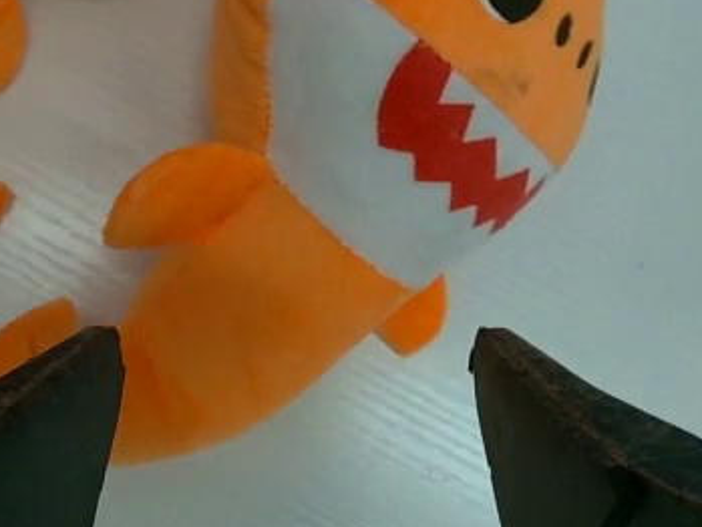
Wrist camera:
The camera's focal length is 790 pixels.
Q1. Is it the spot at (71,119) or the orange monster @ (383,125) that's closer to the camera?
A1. The orange monster @ (383,125), by the look of it.

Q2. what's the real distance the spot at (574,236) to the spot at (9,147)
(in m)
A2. I get 0.200 m.

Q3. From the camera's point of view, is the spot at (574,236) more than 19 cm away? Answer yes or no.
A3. Yes.

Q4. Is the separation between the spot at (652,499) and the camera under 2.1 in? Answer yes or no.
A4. No.

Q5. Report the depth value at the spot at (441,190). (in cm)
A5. Estimated at 20.3 cm.

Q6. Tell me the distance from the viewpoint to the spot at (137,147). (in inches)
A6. The camera is 9.9 in from the spot at (137,147).

